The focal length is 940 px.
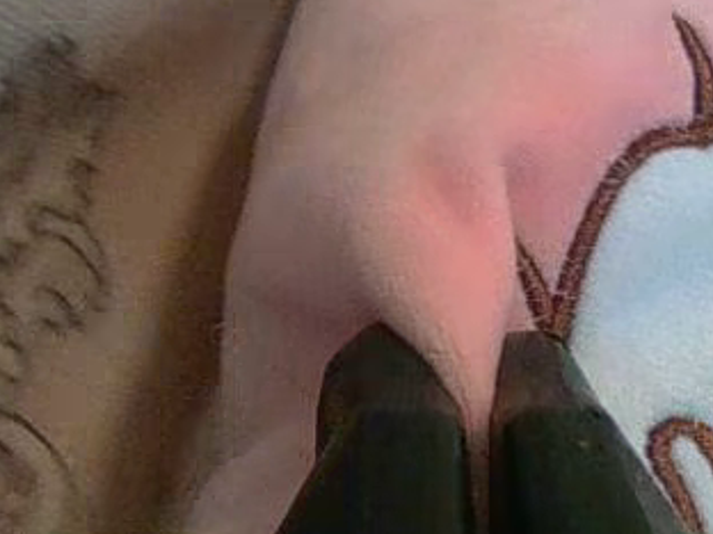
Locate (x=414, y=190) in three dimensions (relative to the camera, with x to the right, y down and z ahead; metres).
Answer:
(0.006, -0.008, 0.096)

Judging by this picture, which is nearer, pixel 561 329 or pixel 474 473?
pixel 474 473

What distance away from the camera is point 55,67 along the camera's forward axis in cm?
15.7

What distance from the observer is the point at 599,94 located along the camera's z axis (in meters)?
0.114

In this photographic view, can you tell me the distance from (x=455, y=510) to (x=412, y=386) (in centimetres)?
1.3

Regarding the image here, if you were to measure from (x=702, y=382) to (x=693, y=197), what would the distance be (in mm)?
22

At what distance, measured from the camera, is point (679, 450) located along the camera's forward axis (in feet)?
0.337

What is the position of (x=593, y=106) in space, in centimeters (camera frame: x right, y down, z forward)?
(2.9, -1.9, 11.3)

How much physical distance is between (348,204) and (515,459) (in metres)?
0.036

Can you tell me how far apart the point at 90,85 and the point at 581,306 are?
10.2cm

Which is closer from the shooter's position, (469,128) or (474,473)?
(474,473)

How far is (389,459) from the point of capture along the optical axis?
0.069 m

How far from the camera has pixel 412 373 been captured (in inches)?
3.07

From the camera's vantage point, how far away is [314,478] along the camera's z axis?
0.229 ft

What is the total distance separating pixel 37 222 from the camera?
0.546 feet

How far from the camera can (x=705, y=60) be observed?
4.78 inches

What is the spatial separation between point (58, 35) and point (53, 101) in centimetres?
1.1

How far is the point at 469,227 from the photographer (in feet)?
0.303

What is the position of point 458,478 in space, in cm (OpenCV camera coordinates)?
(0.8, 1.6, 6.9)
